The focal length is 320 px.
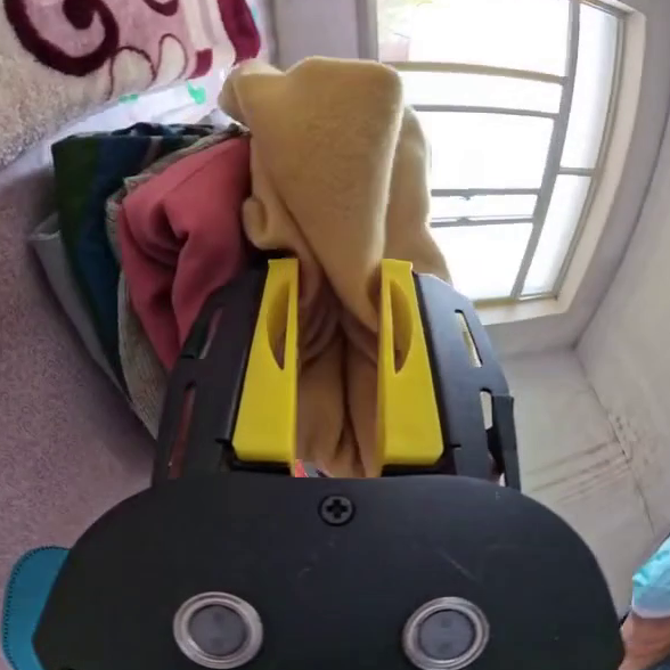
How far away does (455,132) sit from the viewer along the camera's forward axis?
1575 millimetres

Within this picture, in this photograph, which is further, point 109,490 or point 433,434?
point 109,490

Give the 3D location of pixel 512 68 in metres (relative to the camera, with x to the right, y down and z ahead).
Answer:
(1.064, -1.459, 1.248)

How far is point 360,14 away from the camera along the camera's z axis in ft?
3.110

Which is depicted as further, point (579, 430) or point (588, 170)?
point (579, 430)

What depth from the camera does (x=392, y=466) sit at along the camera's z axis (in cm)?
6.9

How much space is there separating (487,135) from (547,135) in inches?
18.52

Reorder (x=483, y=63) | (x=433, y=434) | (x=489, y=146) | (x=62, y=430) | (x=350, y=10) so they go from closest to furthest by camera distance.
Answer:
(x=433, y=434) < (x=62, y=430) < (x=350, y=10) < (x=483, y=63) < (x=489, y=146)

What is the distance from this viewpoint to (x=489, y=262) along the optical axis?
234.3cm

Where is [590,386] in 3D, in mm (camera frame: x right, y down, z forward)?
(2493, 636, 2598)

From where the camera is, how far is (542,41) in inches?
42.85

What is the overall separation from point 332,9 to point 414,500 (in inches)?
66.28

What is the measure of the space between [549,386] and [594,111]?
2.354 metres

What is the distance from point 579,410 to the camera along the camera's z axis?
246.7 centimetres

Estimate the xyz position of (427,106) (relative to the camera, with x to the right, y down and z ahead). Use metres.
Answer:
(0.543, -1.251, 1.446)

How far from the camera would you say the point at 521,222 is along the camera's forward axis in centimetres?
205.1

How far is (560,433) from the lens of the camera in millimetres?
2377

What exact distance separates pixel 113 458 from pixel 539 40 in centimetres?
235.0

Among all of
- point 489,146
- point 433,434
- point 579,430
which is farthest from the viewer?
point 579,430

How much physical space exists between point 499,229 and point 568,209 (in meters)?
0.651

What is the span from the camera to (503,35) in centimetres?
110.2

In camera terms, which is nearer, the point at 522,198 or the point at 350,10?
the point at 350,10

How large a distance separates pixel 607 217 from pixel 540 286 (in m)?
0.937
